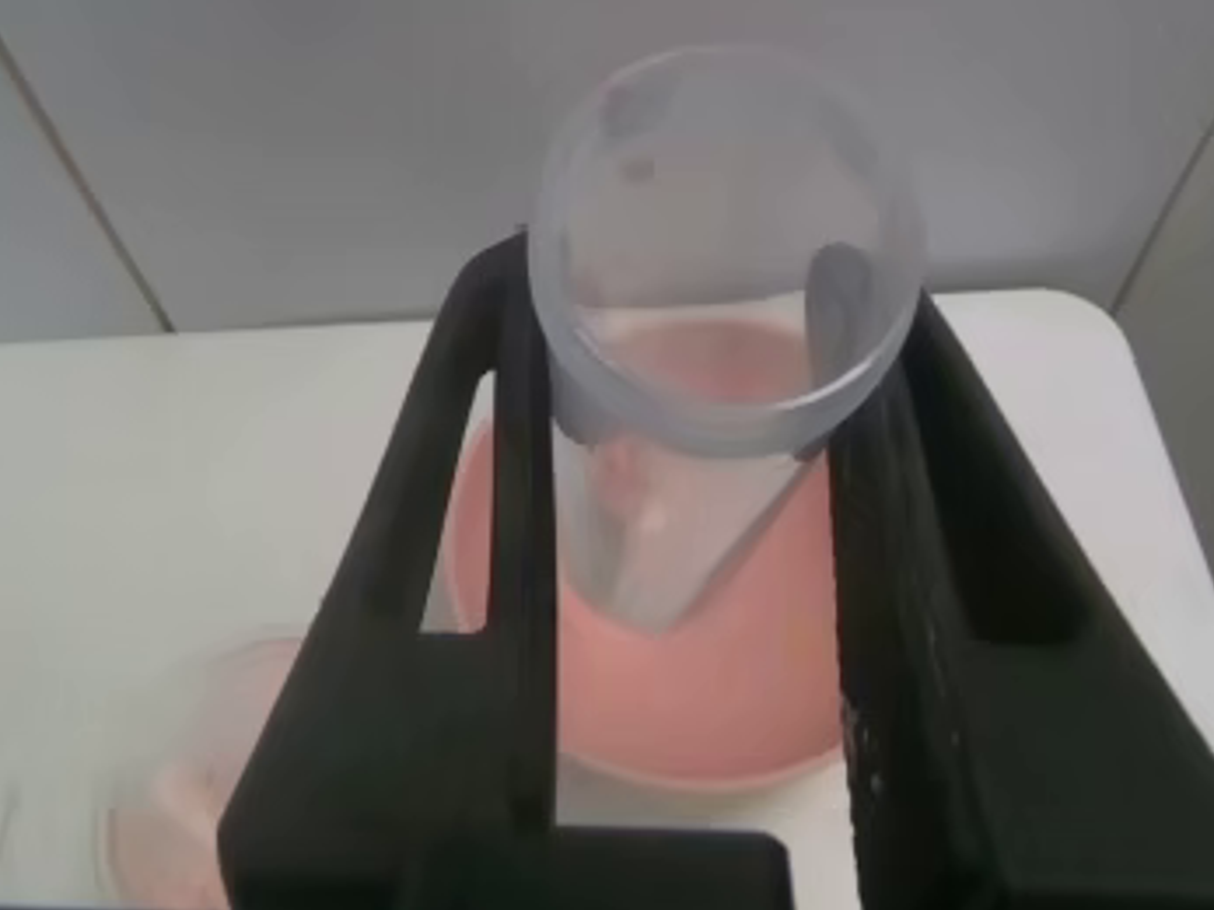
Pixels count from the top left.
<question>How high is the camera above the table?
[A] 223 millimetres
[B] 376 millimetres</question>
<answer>B</answer>
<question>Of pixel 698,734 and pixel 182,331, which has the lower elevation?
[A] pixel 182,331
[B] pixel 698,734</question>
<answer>A</answer>
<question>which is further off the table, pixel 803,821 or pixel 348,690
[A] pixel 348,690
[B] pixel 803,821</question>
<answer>A</answer>
